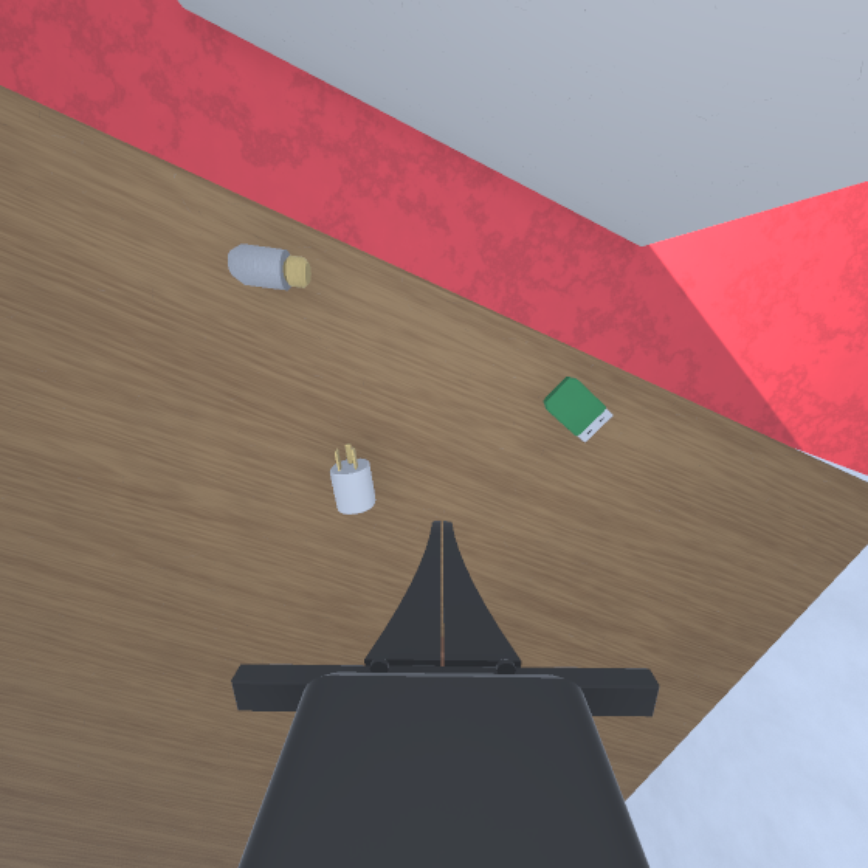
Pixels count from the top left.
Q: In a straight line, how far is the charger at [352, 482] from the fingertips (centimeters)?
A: 10.6
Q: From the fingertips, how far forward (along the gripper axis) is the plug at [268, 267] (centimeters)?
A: 8.0
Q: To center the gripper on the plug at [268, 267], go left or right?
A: left
